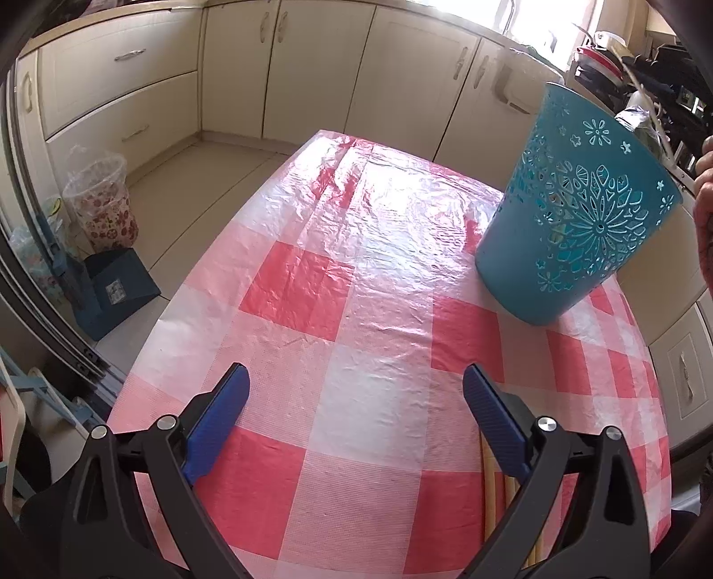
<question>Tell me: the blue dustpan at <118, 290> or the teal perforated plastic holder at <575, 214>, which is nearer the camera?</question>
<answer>The teal perforated plastic holder.</answer>
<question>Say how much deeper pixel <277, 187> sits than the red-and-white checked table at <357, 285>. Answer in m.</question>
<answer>0.034 metres.</answer>
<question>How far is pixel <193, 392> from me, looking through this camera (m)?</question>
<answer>0.103 metres.</answer>
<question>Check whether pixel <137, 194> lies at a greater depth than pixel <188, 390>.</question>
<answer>Yep.</answer>
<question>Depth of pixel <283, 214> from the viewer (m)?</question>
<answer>0.188 metres.</answer>
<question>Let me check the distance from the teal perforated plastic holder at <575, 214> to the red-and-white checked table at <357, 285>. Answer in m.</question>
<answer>0.142 metres.</answer>
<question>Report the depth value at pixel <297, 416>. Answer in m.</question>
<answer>0.112 metres.</answer>
